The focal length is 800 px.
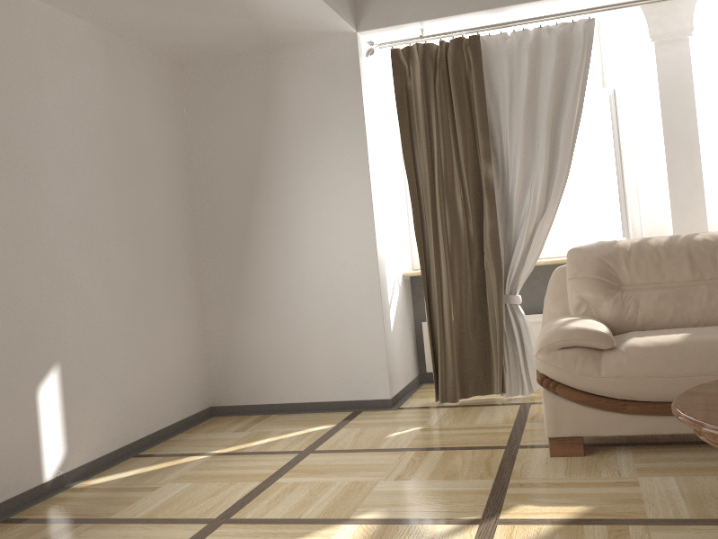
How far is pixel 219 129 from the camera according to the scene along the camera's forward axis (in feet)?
16.7

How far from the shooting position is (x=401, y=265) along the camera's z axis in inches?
215

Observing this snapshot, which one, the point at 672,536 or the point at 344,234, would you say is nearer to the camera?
the point at 672,536

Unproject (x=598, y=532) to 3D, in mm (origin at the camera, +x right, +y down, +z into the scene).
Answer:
(750, 823, 2537)

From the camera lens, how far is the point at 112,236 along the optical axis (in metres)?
4.24

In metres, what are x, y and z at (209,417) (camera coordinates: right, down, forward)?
(-0.95, 0.94, 5.08)

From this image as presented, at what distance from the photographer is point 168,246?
4.81 metres

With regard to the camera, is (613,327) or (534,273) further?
(534,273)

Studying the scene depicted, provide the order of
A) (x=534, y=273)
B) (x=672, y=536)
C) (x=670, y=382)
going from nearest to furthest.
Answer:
(x=672, y=536) → (x=670, y=382) → (x=534, y=273)

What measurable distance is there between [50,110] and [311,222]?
1722 millimetres

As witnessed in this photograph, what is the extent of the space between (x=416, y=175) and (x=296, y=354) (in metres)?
1.34

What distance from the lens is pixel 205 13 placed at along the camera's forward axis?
4.20m

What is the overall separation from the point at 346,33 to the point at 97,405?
2592 mm

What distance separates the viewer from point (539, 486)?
3062 mm

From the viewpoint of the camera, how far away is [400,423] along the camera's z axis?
14.5ft

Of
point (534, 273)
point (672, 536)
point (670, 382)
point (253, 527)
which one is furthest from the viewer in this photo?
point (534, 273)

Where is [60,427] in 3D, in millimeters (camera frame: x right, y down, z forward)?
(-1384, 733, 3703)

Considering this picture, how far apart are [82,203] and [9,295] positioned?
73 cm

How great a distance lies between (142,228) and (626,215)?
2845 millimetres

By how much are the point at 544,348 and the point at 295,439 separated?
1508 millimetres

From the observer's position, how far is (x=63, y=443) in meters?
3.71

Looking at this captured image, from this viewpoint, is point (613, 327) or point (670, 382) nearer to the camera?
point (670, 382)

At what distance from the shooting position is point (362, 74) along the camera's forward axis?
192 inches
